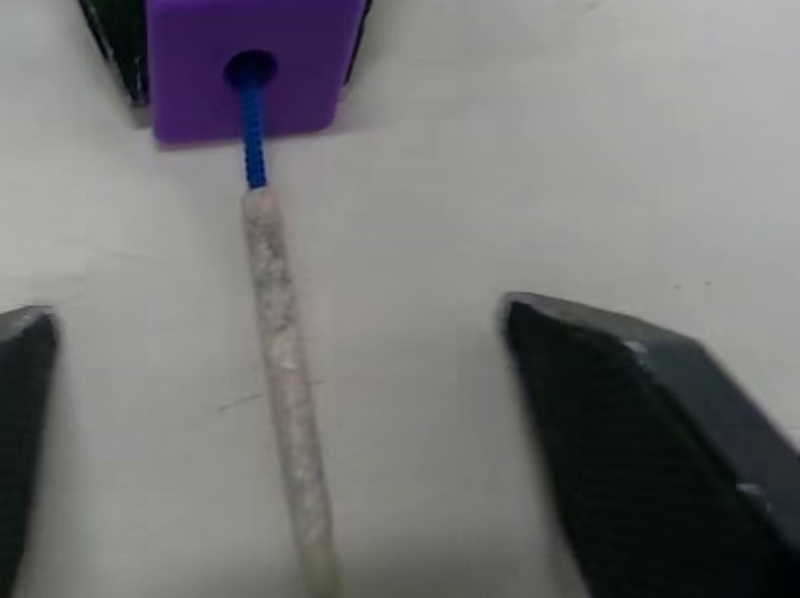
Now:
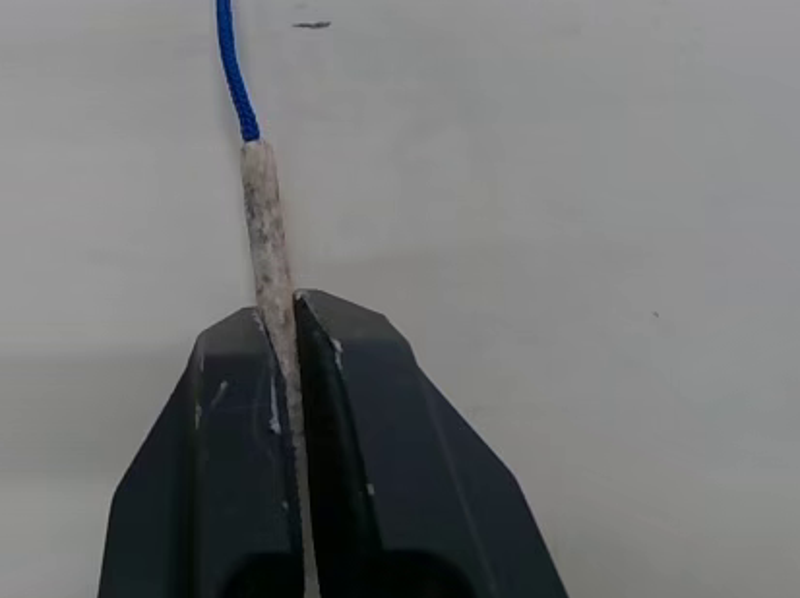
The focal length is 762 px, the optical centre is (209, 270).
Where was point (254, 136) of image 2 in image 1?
moved
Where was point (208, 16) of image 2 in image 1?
hidden
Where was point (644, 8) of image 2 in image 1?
out of view
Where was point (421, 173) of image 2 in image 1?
[453, 158]
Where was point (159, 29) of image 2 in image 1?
hidden
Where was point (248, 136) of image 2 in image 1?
moved
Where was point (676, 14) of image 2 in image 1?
out of view
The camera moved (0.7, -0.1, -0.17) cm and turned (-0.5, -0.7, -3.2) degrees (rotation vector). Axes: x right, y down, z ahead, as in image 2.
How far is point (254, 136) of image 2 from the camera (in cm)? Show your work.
In image 1: it moved, so can't triangulate
Depth: about 11.8 cm
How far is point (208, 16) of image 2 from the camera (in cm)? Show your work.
In image 1: hidden, so can't triangulate
Depth: about 13.1 cm
